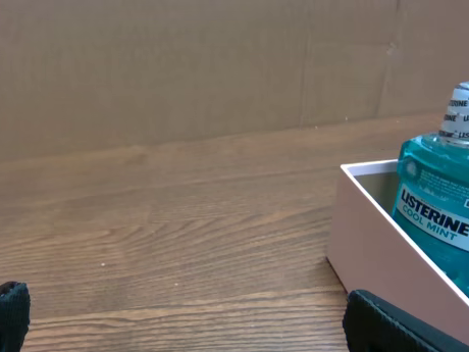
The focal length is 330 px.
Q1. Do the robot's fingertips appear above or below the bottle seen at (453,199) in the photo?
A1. below

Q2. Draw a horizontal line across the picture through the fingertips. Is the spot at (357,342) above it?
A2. no

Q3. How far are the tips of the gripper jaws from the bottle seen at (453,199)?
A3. around 0.215 m

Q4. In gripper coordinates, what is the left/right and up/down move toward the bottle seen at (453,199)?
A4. right 0.177 m, then down 0.031 m

